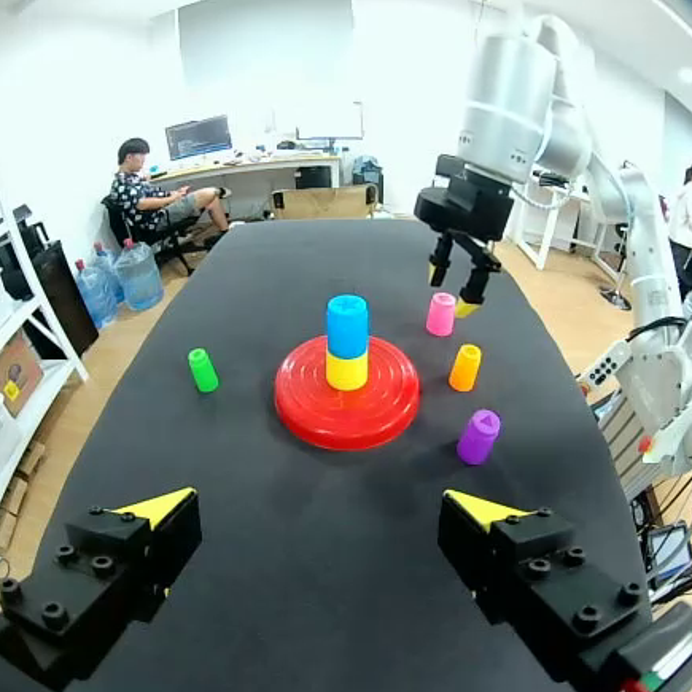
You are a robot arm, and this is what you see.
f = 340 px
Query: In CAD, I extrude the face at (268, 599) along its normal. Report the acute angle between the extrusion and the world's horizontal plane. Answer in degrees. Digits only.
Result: 90
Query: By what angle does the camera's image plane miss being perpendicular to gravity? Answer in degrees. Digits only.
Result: 51
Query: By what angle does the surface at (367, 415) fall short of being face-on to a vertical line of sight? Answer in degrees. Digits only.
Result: 4
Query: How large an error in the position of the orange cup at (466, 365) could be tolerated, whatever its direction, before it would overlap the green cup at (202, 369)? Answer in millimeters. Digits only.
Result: 293
